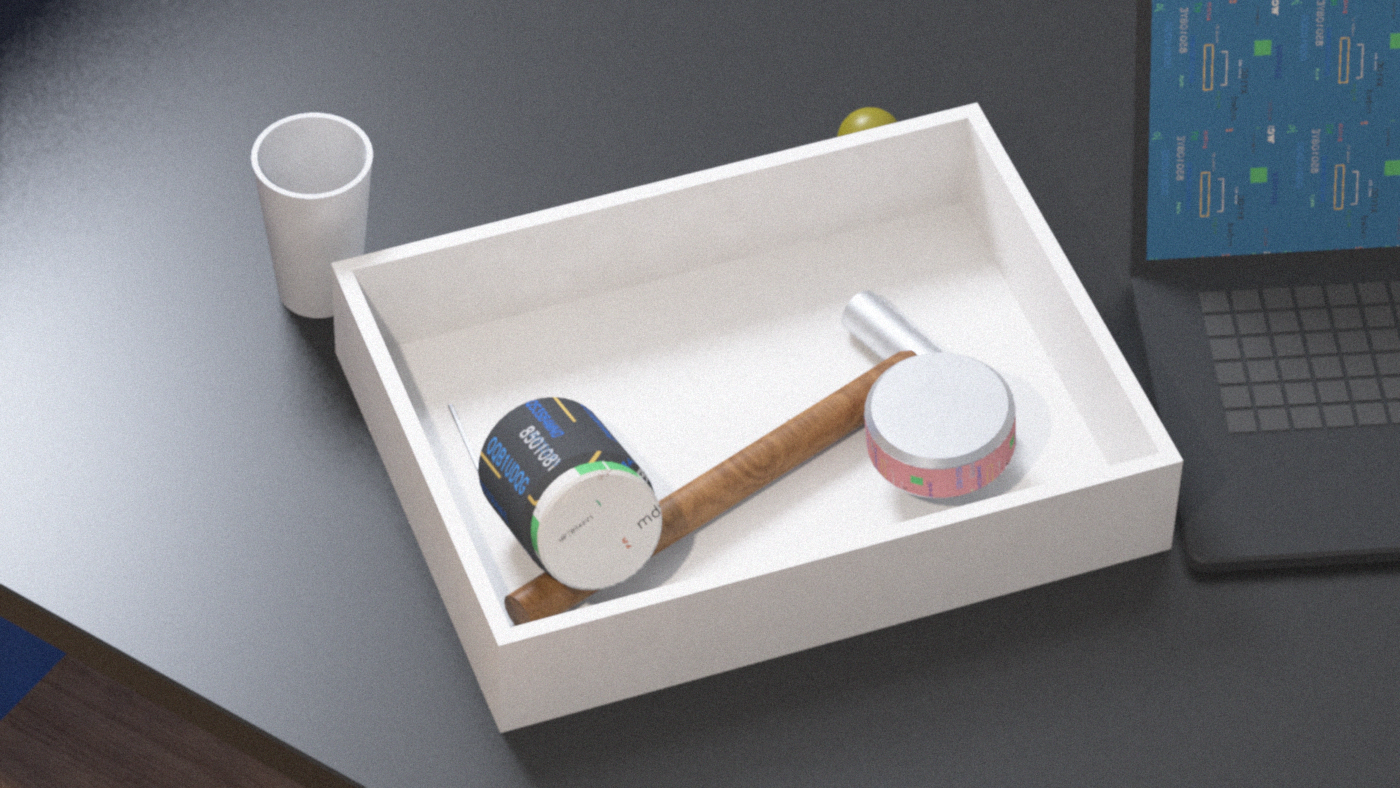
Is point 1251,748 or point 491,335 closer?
point 1251,748

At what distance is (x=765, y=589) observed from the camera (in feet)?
8.863

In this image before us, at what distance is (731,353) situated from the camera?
9.509ft

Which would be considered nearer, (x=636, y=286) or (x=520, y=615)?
(x=520, y=615)

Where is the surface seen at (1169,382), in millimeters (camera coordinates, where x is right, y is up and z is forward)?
(272, 7, 2877)

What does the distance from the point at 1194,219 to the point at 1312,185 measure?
7.2cm

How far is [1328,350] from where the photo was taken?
2895 millimetres

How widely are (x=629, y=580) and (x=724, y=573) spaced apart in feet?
0.342

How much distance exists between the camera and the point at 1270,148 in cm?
290.8

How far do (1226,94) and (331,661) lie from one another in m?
0.622

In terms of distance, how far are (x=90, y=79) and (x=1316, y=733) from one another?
87.0 centimetres

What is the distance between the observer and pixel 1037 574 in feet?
9.120

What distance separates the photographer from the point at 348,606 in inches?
108.96

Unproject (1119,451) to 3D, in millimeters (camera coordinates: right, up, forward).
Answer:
(238, -33, 2821)

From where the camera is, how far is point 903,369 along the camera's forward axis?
2814 mm

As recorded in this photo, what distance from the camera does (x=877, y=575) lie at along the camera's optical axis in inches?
107.40
